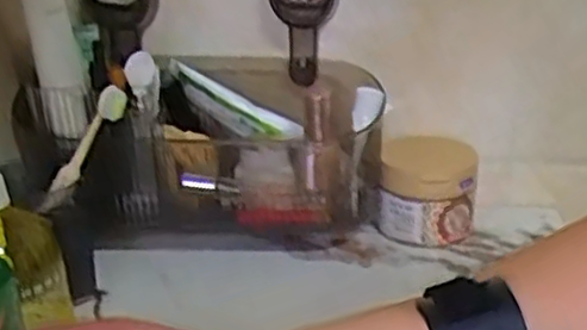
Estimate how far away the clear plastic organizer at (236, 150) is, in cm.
74.1
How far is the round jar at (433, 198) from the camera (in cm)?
77.6
